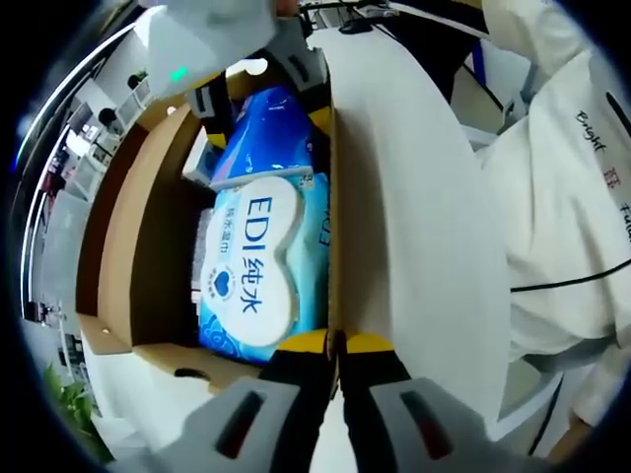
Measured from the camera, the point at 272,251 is 119 mm away.
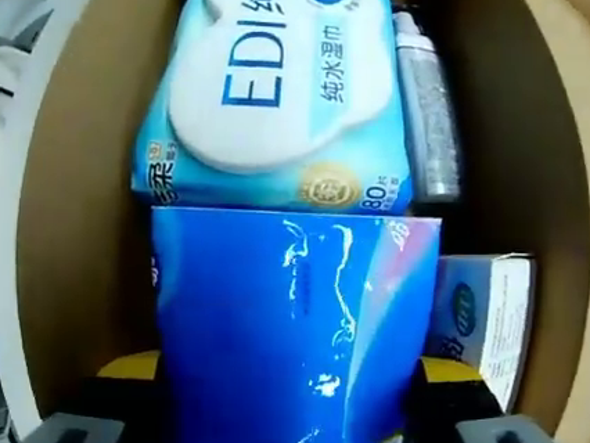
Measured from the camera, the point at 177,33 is 90 mm away.
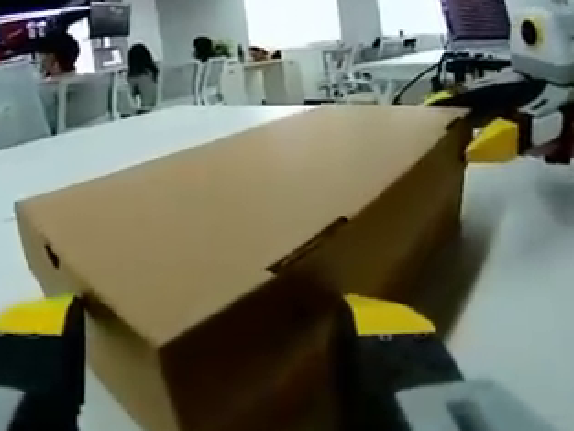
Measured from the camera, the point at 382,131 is 250 mm away.
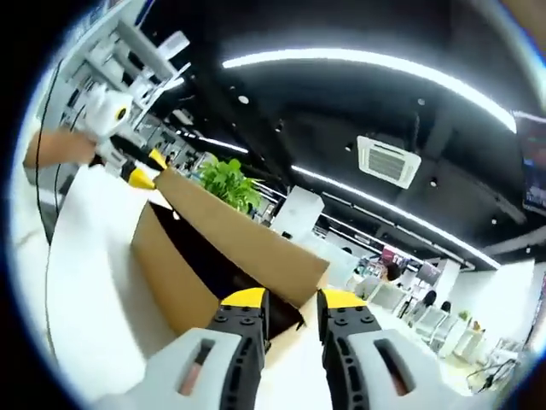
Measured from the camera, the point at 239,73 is 2333 mm away.
